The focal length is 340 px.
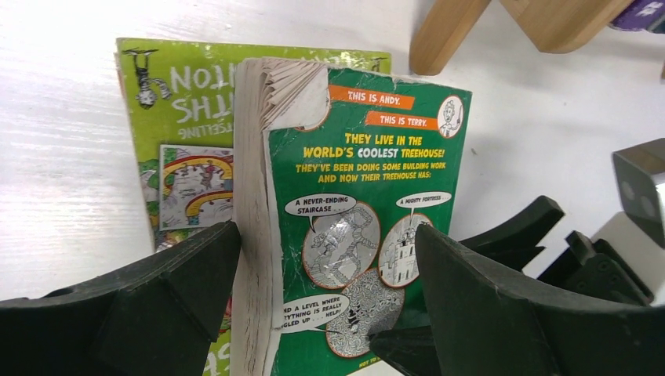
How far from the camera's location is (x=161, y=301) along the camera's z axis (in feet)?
0.281

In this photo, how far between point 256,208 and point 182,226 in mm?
43

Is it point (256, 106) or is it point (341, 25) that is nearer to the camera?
point (256, 106)

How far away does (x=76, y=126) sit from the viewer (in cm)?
17.2

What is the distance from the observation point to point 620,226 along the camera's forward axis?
0.189 meters

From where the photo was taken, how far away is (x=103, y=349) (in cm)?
6.5

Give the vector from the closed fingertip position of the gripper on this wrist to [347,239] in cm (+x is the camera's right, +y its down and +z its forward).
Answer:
(0.9, 0.6, 1.3)

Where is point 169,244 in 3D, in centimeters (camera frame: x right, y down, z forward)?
(-7.6, 2.4, 15.4)

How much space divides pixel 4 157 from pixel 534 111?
377mm

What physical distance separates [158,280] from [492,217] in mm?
308

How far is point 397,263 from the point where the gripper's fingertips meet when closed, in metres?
0.058

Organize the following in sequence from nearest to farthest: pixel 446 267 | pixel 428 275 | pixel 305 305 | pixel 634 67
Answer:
pixel 446 267, pixel 428 275, pixel 305 305, pixel 634 67

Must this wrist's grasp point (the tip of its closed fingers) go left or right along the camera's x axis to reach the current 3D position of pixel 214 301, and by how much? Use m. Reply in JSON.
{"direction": "left", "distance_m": 0.039}

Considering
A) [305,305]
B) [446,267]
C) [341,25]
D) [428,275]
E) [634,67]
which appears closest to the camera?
[446,267]

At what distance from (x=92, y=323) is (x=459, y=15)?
21.9cm

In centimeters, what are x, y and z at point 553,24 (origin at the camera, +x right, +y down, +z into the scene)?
(9.5, -7.3, 14.7)

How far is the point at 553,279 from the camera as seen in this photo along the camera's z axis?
8.41 inches

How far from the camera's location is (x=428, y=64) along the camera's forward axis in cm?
22.7

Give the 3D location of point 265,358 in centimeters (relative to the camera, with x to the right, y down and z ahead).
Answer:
(-3.1, 7.3, 14.8)

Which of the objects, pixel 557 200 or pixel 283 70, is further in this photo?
pixel 557 200

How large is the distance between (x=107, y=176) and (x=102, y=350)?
148 millimetres

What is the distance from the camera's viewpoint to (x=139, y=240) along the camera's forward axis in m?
0.199

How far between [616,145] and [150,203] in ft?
1.524

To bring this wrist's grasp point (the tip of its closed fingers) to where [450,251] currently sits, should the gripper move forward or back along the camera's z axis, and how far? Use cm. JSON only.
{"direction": "back", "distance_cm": 4.4}

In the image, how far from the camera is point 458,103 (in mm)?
179

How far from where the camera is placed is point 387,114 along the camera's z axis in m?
0.154

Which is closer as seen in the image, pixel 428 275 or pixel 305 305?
pixel 428 275
